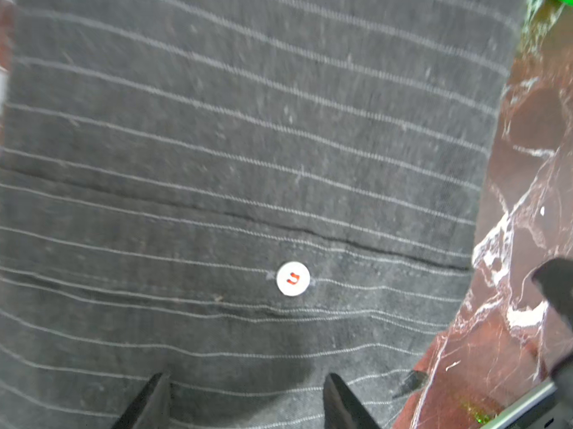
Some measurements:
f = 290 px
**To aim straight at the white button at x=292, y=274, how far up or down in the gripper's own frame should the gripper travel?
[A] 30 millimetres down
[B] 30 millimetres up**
[B] 30 millimetres up

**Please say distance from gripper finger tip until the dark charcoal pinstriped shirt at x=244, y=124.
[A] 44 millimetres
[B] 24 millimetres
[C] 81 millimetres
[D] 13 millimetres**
[C] 81 millimetres

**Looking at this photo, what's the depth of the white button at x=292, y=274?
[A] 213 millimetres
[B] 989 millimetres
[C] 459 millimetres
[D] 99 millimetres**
[D] 99 millimetres

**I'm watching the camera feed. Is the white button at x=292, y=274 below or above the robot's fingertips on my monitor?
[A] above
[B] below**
[A] above

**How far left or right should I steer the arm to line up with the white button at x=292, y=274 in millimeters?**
17 millimetres right

